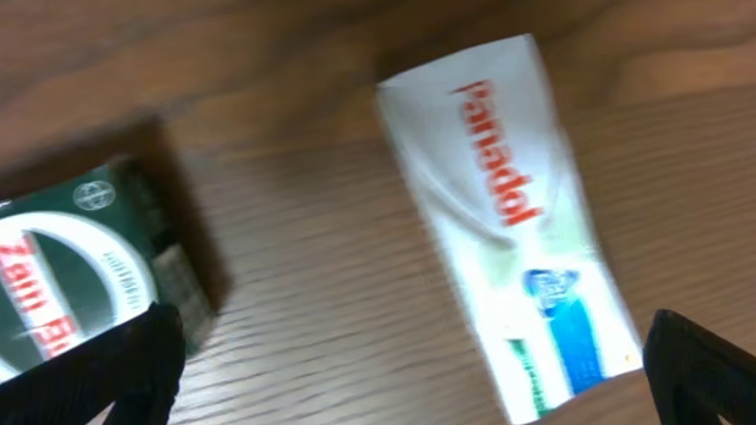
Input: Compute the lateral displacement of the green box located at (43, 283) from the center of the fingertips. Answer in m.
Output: 0.104 m to the left
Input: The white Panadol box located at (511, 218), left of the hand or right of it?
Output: right
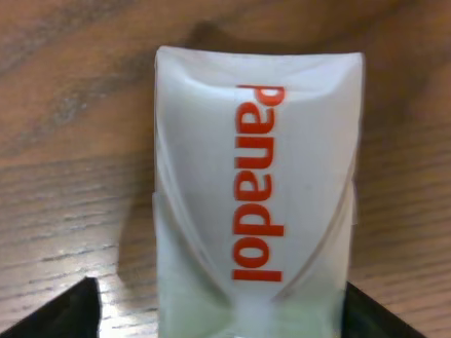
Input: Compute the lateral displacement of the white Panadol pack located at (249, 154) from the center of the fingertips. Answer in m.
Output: 0.008 m to the right
